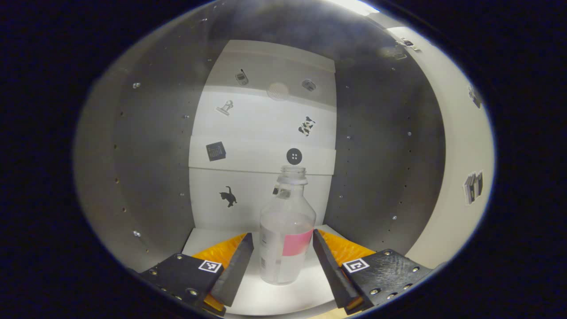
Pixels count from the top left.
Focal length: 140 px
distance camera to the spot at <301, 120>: 0.35 meters.
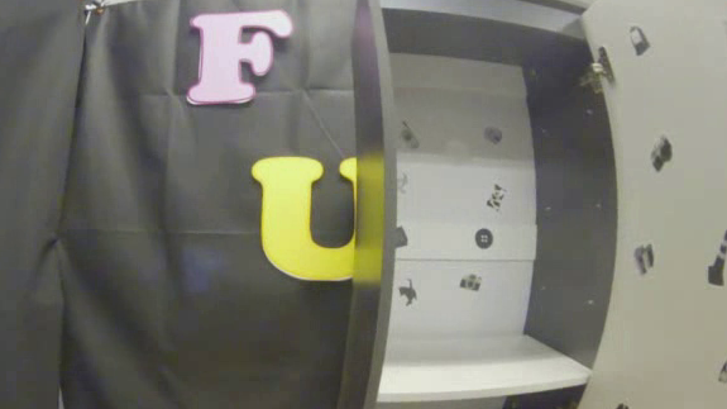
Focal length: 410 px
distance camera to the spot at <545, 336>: 0.74 meters.
